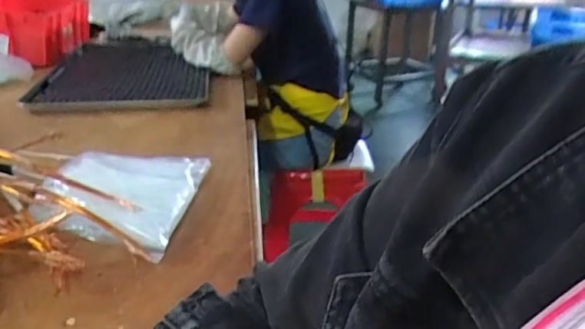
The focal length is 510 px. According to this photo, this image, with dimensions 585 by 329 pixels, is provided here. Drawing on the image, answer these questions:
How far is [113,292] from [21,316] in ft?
0.297

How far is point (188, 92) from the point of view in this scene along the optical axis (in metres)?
1.920

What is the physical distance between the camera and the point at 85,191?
64.9 centimetres

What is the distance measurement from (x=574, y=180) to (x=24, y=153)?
2.742ft

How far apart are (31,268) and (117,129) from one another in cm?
48.0

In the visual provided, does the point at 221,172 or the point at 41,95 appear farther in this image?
the point at 41,95

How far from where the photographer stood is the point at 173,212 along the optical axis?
2.230 feet

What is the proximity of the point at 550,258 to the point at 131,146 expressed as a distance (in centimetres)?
96.3

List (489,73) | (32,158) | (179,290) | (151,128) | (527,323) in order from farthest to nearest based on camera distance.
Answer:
1. (151,128)
2. (32,158)
3. (179,290)
4. (489,73)
5. (527,323)

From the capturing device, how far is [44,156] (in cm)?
83.7

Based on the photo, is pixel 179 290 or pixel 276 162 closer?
pixel 179 290

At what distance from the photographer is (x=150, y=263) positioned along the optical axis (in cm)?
60.3

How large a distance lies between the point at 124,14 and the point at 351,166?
3.418ft

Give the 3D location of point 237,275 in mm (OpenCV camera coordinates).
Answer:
(-64, 130, 597)

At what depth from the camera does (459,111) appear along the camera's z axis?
0.860 ft

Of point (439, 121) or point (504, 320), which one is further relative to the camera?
point (439, 121)

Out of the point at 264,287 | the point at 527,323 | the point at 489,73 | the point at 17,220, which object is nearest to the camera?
the point at 527,323

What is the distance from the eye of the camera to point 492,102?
0.246 m

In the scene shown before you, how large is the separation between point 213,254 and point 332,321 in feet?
1.208

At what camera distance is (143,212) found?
2.159ft

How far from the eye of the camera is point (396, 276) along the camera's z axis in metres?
0.243

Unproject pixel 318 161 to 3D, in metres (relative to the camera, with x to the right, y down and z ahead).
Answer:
(0.087, -0.011, 1.672)

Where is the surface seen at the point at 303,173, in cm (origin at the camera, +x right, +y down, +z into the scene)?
(3.6, 2.8, 163.6)
